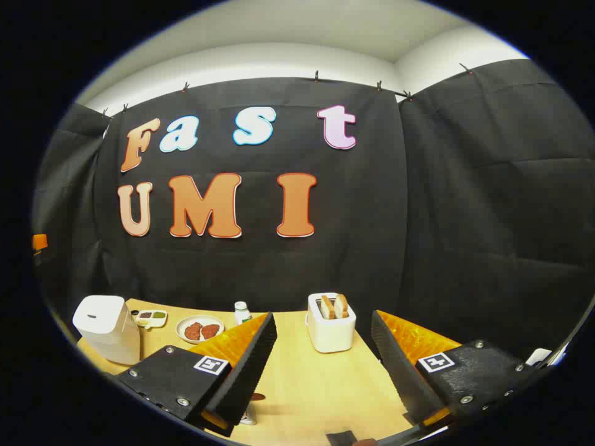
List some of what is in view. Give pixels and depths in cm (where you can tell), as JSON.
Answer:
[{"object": "toaster", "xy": [330, 322], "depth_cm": 46.8}, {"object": "cooker", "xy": [102, 327]}]

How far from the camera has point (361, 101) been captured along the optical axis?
0.833m

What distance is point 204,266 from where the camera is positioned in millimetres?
825

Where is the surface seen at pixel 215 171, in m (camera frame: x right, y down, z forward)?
(-0.360, -0.249, 0.790)

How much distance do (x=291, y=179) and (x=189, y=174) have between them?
1.519 ft

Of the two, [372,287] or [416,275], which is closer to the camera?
[416,275]

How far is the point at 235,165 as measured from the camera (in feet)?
2.610

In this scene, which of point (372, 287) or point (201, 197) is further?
point (372, 287)

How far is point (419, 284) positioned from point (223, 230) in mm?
914

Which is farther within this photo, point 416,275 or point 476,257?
point 416,275

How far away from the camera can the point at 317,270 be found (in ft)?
2.851

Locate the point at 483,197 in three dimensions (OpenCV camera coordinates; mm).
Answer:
(656, -110, 476)

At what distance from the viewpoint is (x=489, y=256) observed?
1.407 ft

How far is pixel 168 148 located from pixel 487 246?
1.399 m

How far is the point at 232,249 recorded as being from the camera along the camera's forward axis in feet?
2.717

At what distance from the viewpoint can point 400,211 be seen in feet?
2.852

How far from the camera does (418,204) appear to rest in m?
0.803

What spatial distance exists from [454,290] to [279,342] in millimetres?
690
